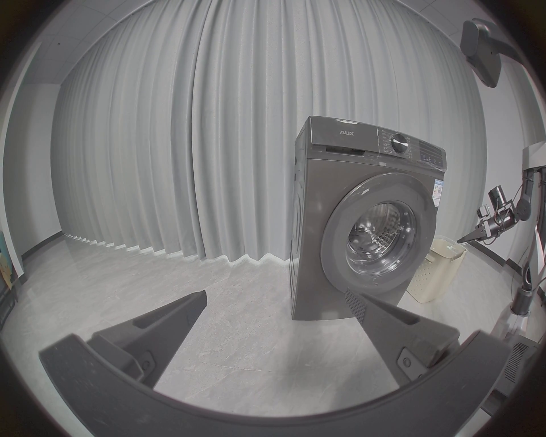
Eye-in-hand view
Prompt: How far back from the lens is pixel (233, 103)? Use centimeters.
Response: 77.7 cm.

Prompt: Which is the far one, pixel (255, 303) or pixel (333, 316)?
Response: Pixel (255, 303).

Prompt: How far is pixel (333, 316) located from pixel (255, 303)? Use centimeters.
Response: 41.0 cm.

